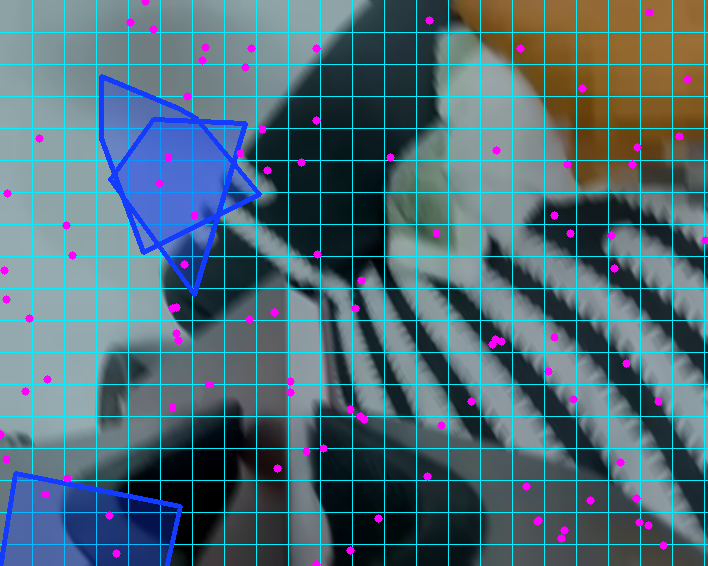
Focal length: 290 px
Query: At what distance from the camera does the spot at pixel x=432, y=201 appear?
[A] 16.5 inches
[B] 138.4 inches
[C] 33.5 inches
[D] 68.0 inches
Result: [A] 16.5 inches
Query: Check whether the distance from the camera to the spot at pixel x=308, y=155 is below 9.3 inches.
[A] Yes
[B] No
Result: [B] No
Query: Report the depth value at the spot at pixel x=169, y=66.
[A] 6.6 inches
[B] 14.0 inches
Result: [B] 14.0 inches
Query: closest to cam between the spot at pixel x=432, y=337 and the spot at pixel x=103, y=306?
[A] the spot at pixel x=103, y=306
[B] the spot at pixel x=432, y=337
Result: [B] the spot at pixel x=432, y=337
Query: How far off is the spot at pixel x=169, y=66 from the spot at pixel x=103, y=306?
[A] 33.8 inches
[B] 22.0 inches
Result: [B] 22.0 inches
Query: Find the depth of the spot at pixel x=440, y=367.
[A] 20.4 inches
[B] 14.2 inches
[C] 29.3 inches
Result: [B] 14.2 inches
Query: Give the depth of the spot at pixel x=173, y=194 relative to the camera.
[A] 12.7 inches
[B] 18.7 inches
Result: [B] 18.7 inches
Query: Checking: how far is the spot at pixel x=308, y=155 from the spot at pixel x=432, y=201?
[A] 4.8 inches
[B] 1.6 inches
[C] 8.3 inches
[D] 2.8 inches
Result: [C] 8.3 inches
